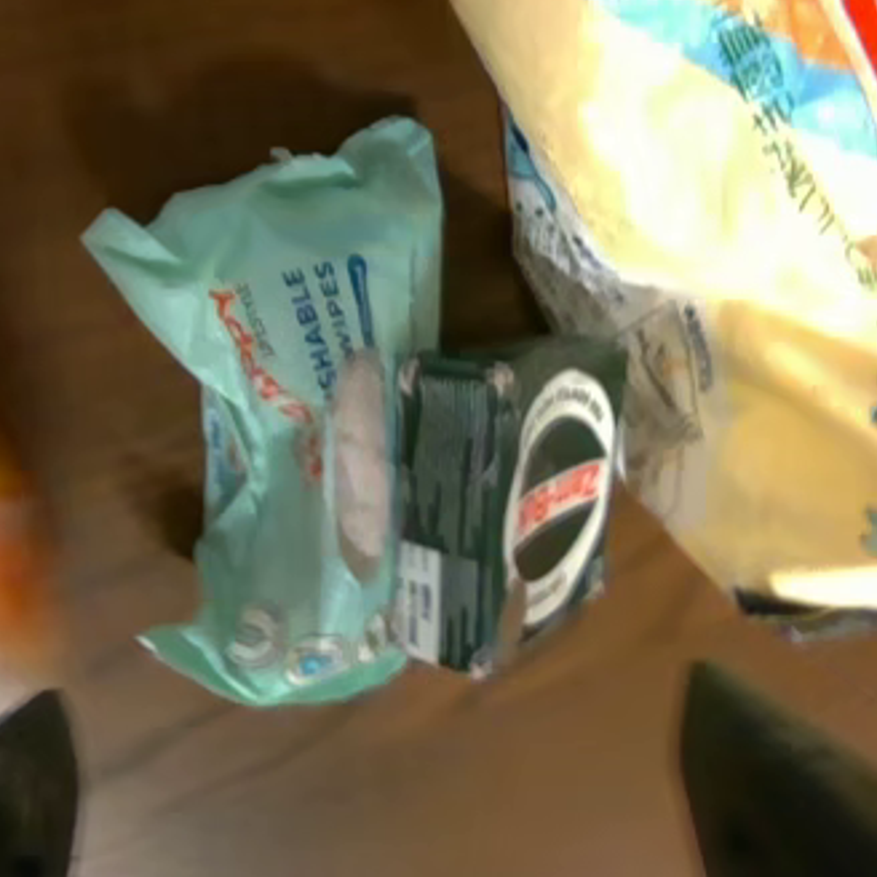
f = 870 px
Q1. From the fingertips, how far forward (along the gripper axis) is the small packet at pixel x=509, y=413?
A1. 8.1 cm

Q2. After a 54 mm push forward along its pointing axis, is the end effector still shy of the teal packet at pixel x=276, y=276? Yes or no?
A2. yes

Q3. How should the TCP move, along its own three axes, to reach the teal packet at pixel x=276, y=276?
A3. left 1.5 cm, up 3.0 cm, forward 8.8 cm

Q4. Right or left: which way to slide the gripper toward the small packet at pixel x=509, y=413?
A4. right

